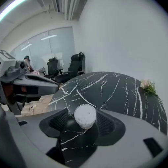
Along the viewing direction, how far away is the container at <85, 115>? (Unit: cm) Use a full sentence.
The range from the camera to the container at <85, 115> is 11.4cm.

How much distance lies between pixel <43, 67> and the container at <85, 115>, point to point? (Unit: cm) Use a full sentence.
distance from pixel <43, 67> to the container at <85, 115> is roughly 290.5cm

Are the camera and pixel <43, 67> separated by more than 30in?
Yep.

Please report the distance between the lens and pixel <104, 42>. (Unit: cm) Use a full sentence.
Pixel <104, 42> lies at roughly 71.8cm from the camera.

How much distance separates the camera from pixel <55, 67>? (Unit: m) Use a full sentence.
From the viewpoint of this photo, pixel <55, 67> is 1.867m away.

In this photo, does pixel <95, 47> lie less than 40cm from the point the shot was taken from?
Nope.

